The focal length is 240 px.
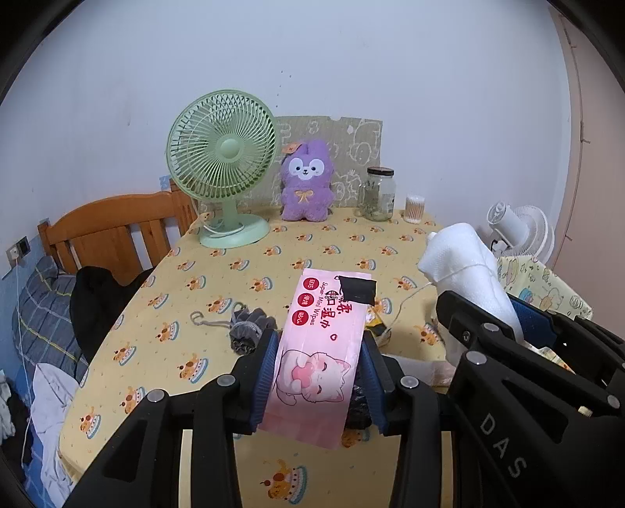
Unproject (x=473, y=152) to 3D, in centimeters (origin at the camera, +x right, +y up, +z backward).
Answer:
(55.1, 42.2, -62.5)

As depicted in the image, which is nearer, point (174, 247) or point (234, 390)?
point (234, 390)

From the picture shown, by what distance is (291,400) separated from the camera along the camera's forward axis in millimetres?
97

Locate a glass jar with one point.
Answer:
(379, 194)

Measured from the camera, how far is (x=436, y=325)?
283 millimetres

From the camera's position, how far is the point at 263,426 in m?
0.09

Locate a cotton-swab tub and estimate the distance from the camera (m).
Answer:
(414, 203), 0.598 m

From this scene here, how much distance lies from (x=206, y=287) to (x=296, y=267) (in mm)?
161

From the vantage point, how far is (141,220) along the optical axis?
635 mm

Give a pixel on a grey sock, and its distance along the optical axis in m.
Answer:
(250, 328), 0.248 m

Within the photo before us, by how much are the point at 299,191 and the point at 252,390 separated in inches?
22.13

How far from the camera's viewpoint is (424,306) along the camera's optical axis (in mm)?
331

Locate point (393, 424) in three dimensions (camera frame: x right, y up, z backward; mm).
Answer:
(24, -47, -62)

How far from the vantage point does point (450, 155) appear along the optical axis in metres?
0.64

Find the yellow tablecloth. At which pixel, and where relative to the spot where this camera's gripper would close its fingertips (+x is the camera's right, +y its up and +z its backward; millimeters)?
[234, 281], offset (-135, 22, -256)

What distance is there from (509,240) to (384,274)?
597 millimetres

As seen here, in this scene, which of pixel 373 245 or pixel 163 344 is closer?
pixel 163 344

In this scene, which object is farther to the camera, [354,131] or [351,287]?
[354,131]

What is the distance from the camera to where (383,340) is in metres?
0.27

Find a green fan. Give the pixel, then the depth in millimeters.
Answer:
[222,172], 377 millimeters

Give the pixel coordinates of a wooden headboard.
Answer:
(109, 230)

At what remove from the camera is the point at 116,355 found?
0.762 feet

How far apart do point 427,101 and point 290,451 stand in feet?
2.83
